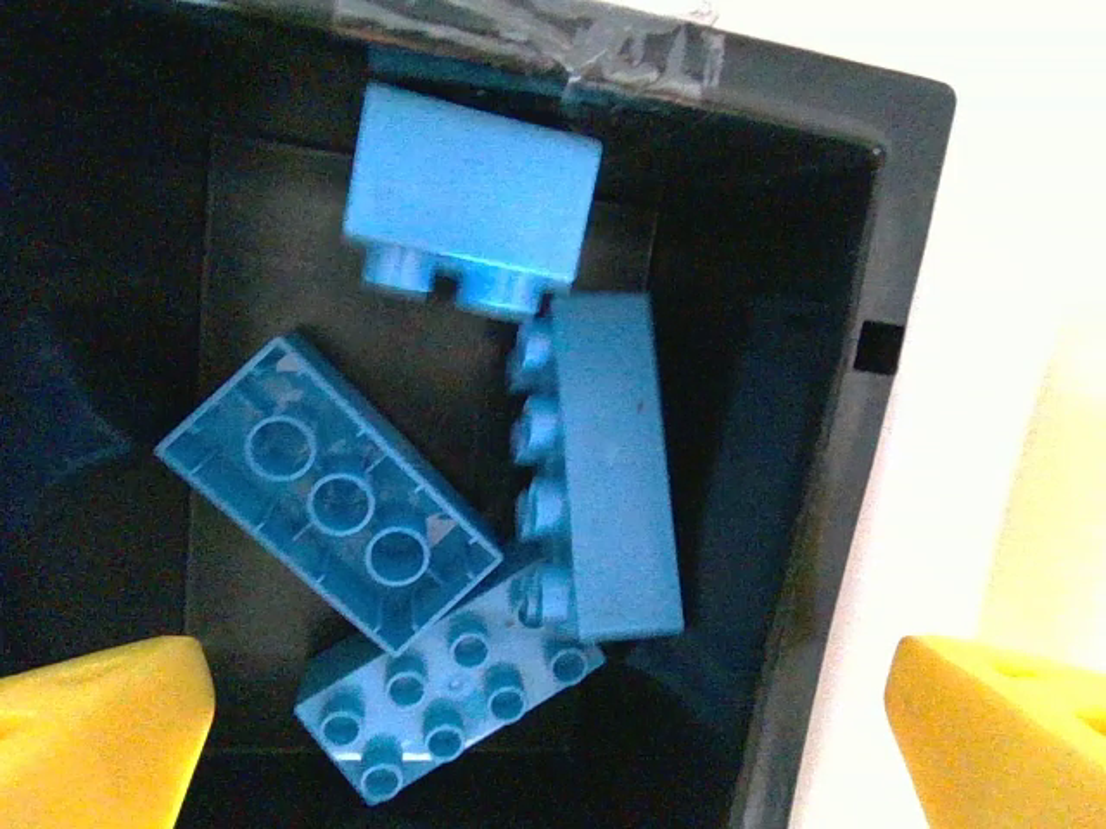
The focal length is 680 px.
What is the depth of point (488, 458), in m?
0.161
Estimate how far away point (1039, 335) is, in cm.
18.5
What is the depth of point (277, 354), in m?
0.131
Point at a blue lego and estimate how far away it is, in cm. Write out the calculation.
Location: (286, 448)
Edge pixels: (221, 388), (449, 611)
Size in pixels = √((449 - 221)² + (611 - 388)²) = 319 px
Physical size ≈ 6.3 cm
Distance = focal length × physical size / size in pixels = 680 × 6.3 / 319 = 13.4 cm
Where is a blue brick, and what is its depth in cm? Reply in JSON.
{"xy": [590, 430], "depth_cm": 12.8}
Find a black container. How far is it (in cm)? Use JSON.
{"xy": [178, 142], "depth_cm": 12.5}
